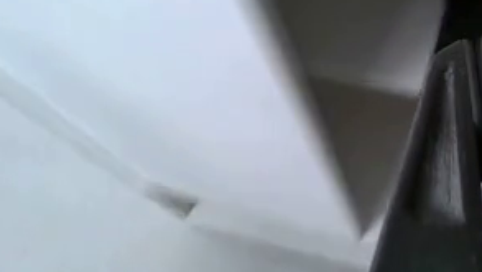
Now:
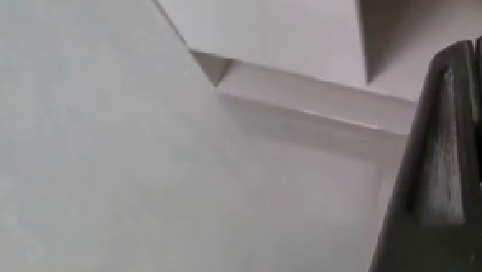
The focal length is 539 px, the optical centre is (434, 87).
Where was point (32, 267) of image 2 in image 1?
out of view
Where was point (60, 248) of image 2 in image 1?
out of view
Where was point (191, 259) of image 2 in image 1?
out of view
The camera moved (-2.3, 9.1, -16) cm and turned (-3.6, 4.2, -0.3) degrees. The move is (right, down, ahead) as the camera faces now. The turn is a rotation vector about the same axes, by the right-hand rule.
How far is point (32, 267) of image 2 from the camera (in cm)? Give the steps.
Match in image 1: out of view, so can't triangulate
Estimated depth ≈ 76.1 cm
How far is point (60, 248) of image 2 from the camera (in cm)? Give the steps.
Match in image 1: out of view, so can't triangulate
Estimated depth ≈ 76.9 cm
